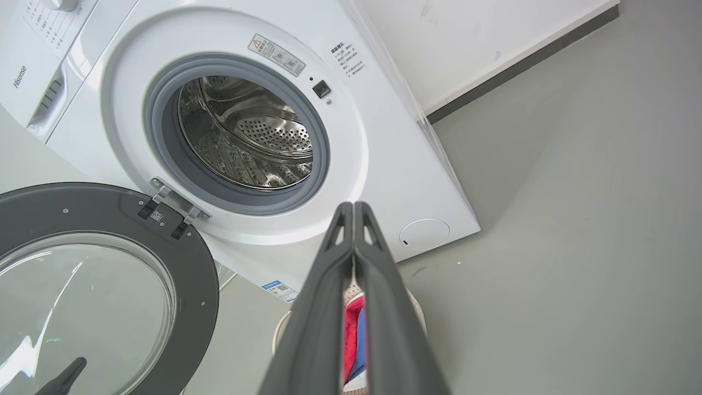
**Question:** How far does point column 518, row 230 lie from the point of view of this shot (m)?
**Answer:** 0.592

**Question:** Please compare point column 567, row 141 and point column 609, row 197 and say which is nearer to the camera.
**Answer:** point column 609, row 197

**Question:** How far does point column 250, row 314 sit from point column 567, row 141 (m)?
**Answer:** 1.121

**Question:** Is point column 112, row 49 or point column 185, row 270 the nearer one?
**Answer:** point column 112, row 49

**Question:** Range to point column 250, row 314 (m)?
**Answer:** 0.995

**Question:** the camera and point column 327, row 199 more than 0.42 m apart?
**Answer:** Yes

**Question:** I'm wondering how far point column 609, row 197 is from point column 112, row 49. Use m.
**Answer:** 0.904

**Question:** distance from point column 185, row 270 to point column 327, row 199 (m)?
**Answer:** 0.329

